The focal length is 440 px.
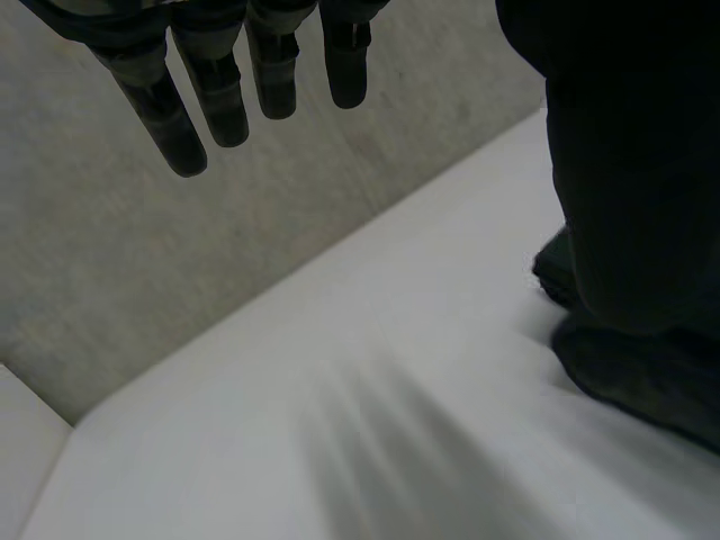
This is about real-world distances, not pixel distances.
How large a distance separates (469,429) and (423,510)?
0.057 metres

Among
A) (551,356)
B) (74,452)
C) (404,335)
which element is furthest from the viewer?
(74,452)

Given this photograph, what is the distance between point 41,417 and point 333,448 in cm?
49.6

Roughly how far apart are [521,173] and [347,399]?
386mm

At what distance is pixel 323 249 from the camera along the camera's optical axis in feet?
2.348

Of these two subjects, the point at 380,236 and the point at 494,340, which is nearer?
the point at 494,340

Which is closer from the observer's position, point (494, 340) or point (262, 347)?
point (494, 340)

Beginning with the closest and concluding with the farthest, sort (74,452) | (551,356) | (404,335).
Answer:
(551,356)
(404,335)
(74,452)

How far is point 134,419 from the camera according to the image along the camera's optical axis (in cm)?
55.2

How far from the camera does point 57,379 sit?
637mm

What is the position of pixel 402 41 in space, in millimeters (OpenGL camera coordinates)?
(64, 361, -680)

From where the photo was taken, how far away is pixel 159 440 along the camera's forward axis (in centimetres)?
47.5

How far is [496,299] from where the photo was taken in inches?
14.87

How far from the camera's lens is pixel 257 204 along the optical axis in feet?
2.183

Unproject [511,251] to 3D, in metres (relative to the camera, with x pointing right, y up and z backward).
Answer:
(0.147, 0.022, -0.432)

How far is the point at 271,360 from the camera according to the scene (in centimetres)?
49.8

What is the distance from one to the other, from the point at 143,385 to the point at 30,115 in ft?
1.254

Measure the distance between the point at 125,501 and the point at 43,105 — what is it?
482 millimetres

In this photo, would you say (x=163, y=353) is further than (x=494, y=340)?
Yes

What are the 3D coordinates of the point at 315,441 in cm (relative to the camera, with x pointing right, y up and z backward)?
(-3.6, -13.3, -34.9)

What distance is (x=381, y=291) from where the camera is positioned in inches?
19.80

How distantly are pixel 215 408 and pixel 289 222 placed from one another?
31.7cm

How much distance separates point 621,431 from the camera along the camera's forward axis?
0.748ft
